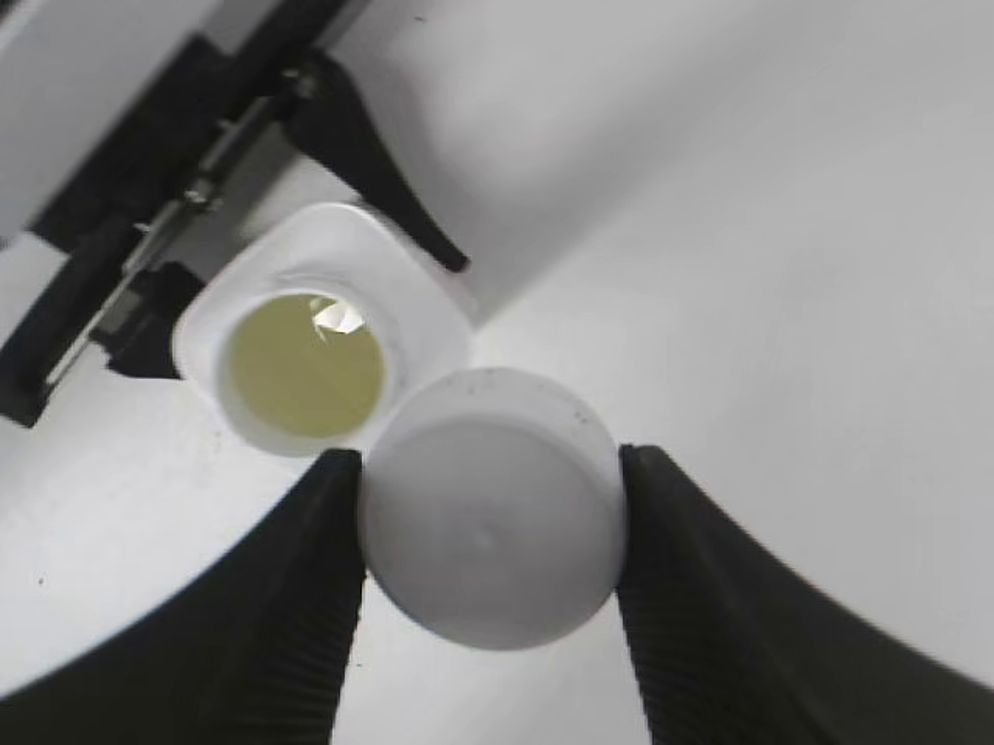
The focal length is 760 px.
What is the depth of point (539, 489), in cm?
10.0
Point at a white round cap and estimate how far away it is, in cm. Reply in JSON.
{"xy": [491, 505], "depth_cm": 10.2}
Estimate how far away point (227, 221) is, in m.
0.267
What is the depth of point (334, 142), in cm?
20.8
